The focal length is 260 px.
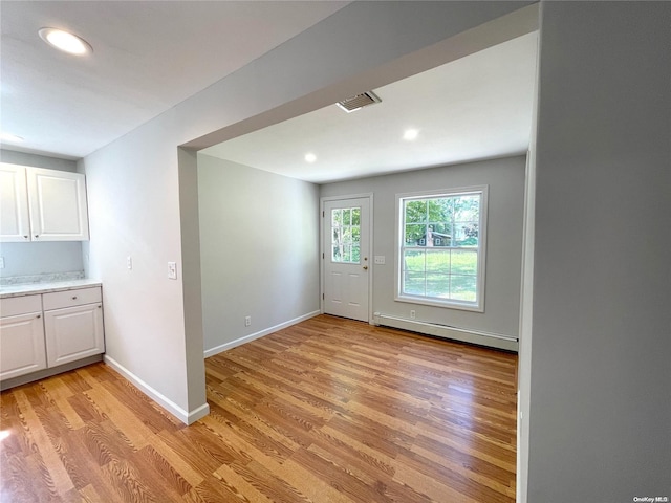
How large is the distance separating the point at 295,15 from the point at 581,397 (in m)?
1.66

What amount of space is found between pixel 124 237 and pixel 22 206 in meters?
1.19

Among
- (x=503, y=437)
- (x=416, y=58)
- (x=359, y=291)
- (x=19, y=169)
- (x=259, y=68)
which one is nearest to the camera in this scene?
(x=416, y=58)

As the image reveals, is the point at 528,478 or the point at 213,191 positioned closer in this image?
the point at 528,478

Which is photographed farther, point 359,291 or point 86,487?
point 359,291

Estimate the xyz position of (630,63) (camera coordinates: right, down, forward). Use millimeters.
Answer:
(713, -455, 639)

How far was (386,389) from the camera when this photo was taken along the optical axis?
242cm

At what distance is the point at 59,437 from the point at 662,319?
10.4ft

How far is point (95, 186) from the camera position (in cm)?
278

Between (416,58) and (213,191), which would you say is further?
(213,191)

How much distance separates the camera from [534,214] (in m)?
0.78

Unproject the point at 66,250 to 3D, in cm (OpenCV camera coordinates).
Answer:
(-318, -1, 313)

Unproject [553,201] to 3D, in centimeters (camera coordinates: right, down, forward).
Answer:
(61, -14, 74)

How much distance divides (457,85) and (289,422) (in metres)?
2.57

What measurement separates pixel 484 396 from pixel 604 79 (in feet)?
7.95

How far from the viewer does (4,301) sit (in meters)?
2.32

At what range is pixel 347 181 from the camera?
4336 mm

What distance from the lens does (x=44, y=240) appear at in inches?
108

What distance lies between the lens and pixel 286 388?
8.01ft

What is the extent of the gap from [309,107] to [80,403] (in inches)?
117

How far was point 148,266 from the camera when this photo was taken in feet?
7.18

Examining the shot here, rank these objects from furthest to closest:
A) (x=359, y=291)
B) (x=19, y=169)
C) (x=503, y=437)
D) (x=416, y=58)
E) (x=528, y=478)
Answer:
1. (x=359, y=291)
2. (x=19, y=169)
3. (x=503, y=437)
4. (x=416, y=58)
5. (x=528, y=478)

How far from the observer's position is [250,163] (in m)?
3.36
